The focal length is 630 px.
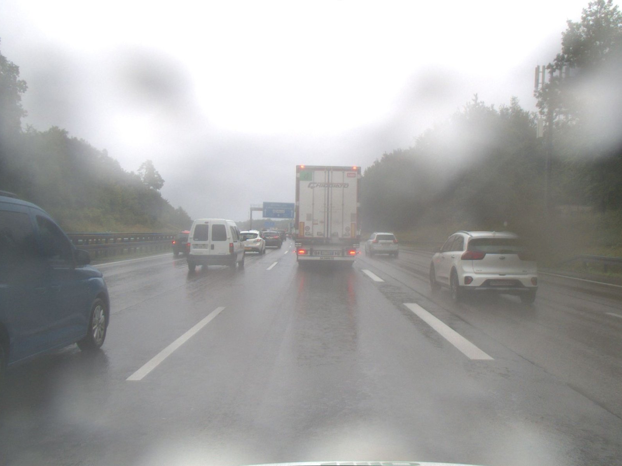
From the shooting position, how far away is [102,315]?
8128 millimetres

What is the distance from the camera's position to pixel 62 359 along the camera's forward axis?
7419 mm

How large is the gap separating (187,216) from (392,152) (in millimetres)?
8296

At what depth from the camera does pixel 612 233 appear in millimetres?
33164

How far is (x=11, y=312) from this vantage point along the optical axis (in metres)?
5.61

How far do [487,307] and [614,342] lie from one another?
3909mm

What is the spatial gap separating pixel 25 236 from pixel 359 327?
1954cm

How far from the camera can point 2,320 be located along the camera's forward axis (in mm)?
5490

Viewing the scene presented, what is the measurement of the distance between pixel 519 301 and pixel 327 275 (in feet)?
42.8

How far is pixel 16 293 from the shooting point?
5813 mm

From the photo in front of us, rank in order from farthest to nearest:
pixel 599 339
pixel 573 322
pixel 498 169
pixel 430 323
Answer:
pixel 498 169 > pixel 573 322 > pixel 430 323 > pixel 599 339

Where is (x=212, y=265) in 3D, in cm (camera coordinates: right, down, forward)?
(-367, 113, 2355)

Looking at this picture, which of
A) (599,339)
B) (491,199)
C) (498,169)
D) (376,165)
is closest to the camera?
(599,339)

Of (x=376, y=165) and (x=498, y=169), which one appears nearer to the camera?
(x=376, y=165)

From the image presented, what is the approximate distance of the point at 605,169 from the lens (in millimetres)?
37180

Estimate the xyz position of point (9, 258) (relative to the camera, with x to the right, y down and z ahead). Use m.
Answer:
(-2.67, 0.22, 5.67)

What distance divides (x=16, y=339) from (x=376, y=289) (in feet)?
64.8

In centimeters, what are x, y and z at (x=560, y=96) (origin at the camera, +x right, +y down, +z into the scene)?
(1562, -815, 3861)

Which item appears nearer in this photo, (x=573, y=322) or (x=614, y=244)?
(x=573, y=322)

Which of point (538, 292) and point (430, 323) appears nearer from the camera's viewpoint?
point (430, 323)

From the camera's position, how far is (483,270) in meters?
12.5

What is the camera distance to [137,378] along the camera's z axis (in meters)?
6.51

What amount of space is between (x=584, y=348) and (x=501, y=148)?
6741cm
